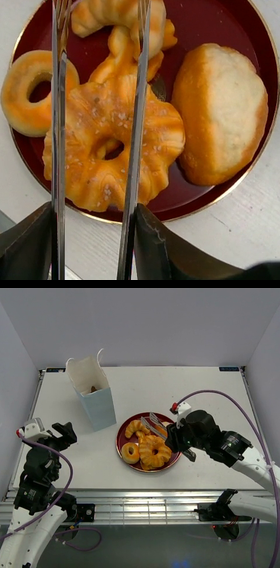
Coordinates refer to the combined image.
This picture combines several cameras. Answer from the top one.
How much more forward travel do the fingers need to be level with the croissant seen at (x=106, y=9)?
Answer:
Roughly 10.0 inches.
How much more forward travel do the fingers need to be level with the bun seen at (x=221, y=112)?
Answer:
Roughly 5.6 inches.
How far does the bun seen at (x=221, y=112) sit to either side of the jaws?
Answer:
4.4 inches right.
